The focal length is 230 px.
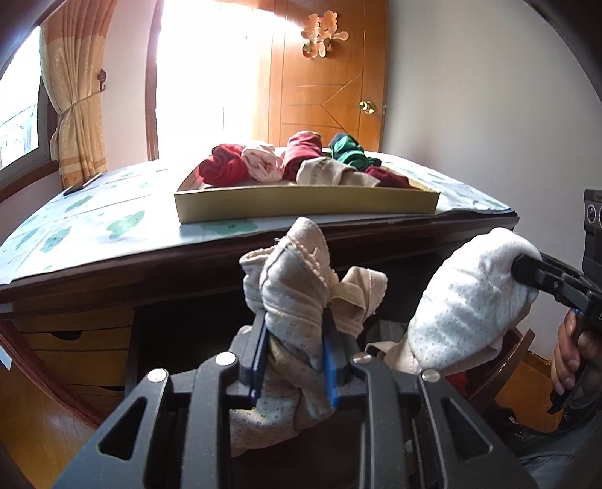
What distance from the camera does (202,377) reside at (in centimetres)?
6.2

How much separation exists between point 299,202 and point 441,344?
168 mm

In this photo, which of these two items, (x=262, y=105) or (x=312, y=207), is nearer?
(x=312, y=207)

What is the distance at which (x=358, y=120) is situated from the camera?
1.000 m

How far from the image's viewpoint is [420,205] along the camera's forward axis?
245mm

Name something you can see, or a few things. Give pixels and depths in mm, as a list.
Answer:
- shallow cardboard box (301, 205): 212 mm
- dark wooden dresser (188, 271): 173 mm

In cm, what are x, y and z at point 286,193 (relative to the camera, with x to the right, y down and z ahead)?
(-0.9, -5.7, 20.1)

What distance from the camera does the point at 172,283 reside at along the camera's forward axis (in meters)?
0.172

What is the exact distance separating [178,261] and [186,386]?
12.0cm

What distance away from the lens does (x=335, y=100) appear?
101.5 cm

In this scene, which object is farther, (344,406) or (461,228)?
(461,228)

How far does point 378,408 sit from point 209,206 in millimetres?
193

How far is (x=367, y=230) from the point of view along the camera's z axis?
223 millimetres

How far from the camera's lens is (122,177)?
0.420 meters

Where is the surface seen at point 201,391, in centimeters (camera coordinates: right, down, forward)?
(-2.8, 4.0, 5.6)

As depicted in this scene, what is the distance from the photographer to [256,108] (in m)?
1.403

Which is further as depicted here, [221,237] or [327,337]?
[221,237]

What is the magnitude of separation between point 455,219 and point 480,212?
0.110 meters
